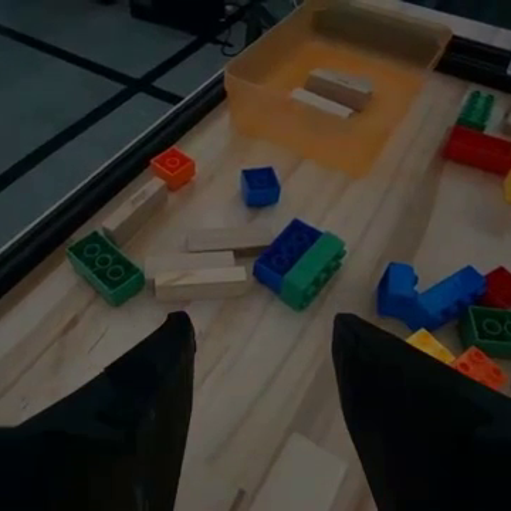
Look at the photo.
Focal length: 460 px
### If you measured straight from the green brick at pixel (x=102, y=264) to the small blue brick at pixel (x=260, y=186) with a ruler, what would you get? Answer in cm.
16.2cm

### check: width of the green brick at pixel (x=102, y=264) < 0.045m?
yes

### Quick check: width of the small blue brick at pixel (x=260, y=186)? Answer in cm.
3.7cm

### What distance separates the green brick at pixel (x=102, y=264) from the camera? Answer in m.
0.381m

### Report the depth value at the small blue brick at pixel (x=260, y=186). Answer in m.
0.435m

